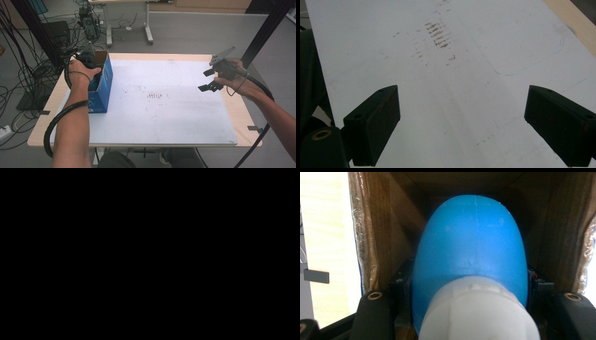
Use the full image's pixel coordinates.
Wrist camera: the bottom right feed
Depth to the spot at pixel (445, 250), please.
0.068 m.
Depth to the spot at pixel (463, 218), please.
0.070 m.
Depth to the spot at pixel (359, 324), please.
0.054 m.
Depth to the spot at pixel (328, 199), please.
0.240 m.
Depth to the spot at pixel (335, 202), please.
0.240 m.
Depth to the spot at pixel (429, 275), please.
0.070 m.
